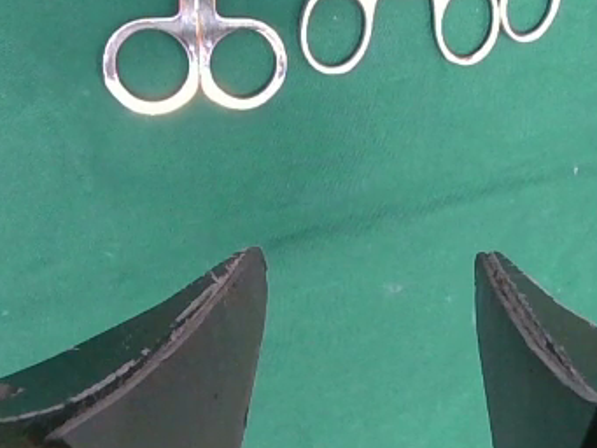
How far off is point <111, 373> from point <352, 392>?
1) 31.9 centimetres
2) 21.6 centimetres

2) 21.6 centimetres

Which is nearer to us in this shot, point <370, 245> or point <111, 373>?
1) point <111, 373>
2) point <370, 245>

1) point <111, 373>

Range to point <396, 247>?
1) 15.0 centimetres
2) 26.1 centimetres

2) 26.1 centimetres

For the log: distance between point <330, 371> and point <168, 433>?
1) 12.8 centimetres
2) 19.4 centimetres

2) 19.4 centimetres

